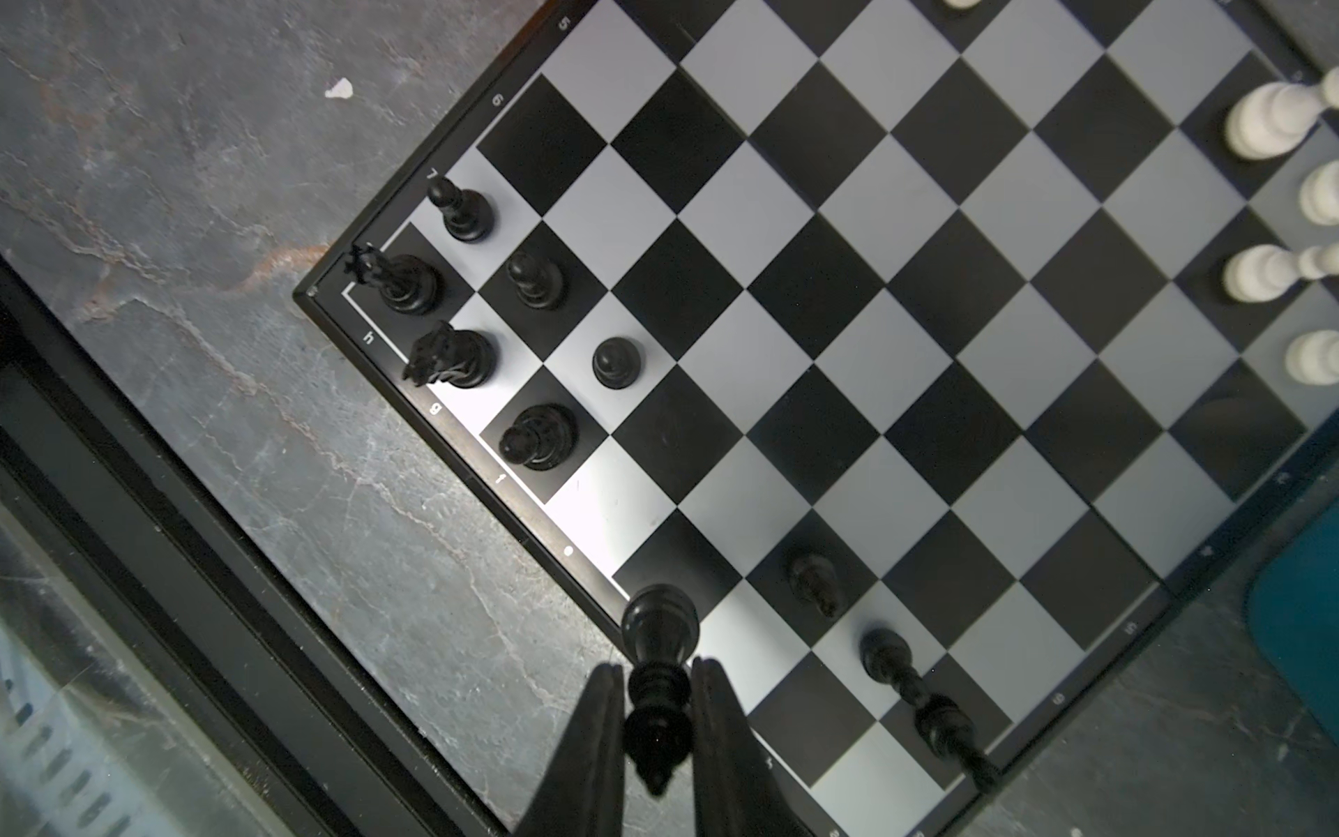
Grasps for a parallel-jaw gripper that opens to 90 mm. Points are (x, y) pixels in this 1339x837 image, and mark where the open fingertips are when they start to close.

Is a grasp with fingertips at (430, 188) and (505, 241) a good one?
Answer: Yes

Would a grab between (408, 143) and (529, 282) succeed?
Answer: No

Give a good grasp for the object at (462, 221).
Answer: [[454, 257], [478, 168]]

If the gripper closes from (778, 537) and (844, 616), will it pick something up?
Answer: Yes

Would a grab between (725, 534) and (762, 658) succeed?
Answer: No

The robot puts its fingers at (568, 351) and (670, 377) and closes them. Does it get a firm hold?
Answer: Yes

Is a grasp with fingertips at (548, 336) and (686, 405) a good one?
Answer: Yes

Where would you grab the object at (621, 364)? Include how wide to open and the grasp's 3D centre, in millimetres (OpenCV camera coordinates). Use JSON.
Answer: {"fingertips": [[589, 416], [647, 322]], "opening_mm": 33, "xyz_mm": [-11, -14, 150]}

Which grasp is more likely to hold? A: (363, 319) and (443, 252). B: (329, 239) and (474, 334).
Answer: A

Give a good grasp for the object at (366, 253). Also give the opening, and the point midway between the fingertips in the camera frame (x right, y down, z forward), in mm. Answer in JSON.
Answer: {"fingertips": [[386, 338], [424, 227]], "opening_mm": 35, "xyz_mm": [-79, -39, 150]}

